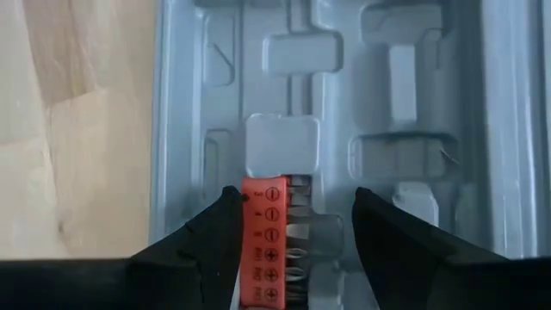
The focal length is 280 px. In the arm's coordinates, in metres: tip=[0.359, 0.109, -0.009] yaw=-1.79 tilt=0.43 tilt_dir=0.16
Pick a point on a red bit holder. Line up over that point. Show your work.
Red bit holder: pixel (264, 250)
Spot straight below the gripper: (302, 203)
Error right in the picture ≈ -0.012 m
Error up in the picture ≈ -0.014 m
Picture right, in the arm's axes = (cos(yaw), sin(yaw)) = (cos(-1.79), sin(-1.79)) = (-0.217, -0.976)
Picture up, in the arm's axes = (-sin(yaw), cos(yaw)) = (0.976, -0.217)
Move = error right × picture right + error up × picture up = -0.012 × (-0.217, -0.976) + (-0.014) × (0.976, -0.217) = (-0.011, 0.015) m
Target = tip + move = (0.359, 0.109) + (-0.011, 0.015) = (0.348, 0.124) m
Length of the move = √((-0.011)² + 0.015²) = 0.019 m
Lined up already (within 0.02 m)? 0.019 < 0.02, so yes
